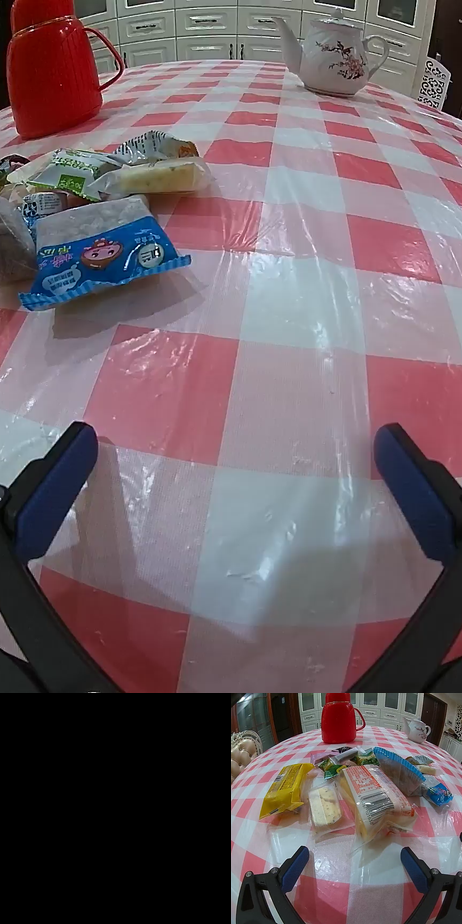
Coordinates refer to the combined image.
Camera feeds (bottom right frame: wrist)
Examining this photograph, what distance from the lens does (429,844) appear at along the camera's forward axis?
0.342ft

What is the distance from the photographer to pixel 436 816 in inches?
5.15

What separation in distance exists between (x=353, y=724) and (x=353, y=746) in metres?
0.106

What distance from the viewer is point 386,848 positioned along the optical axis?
4.34 inches

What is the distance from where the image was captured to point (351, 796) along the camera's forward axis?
10.2 centimetres

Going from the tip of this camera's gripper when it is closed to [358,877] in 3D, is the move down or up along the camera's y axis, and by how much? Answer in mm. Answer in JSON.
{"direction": "down", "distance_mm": 26}

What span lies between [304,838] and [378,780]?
0.352 ft

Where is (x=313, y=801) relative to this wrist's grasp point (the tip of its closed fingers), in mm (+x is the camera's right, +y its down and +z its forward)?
(-53, -51, 11)

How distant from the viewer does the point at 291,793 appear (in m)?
0.125

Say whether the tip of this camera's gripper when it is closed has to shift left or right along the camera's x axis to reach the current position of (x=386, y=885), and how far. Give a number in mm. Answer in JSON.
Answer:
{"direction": "right", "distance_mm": 29}

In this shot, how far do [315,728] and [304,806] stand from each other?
231.4 cm

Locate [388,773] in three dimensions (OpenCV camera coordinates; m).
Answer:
(0.057, -0.049, 0.139)

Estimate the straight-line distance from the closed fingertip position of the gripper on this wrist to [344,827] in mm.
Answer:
23

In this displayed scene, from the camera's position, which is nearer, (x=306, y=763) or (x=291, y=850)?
(x=291, y=850)

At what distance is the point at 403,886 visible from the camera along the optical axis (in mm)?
80

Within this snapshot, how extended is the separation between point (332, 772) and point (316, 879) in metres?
0.154

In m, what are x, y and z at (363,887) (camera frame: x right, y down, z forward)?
(0.015, 0.076, 0.086)

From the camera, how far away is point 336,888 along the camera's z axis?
86mm

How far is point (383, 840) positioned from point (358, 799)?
60 millimetres

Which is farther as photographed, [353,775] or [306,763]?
[306,763]

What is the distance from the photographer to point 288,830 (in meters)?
0.132

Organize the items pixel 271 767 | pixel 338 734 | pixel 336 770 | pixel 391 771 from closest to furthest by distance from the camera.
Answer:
pixel 391 771, pixel 336 770, pixel 271 767, pixel 338 734

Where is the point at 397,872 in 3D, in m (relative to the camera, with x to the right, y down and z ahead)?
(0.052, 0.067, 0.090)

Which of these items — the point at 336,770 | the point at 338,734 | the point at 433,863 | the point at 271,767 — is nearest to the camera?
the point at 433,863

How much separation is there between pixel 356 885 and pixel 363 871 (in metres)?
0.017

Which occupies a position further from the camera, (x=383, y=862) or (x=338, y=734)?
(x=338, y=734)

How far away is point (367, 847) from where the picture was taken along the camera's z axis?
113 mm
